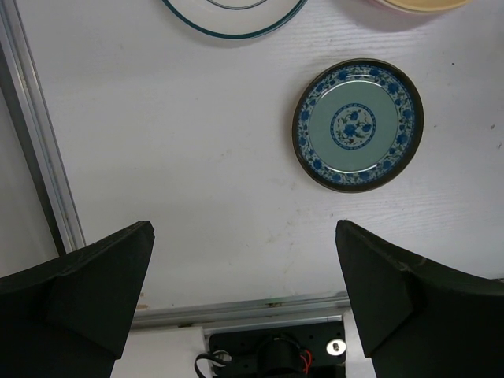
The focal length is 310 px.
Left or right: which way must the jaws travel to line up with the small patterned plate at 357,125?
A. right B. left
A
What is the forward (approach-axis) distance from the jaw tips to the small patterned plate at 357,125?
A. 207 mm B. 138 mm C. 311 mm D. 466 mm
A
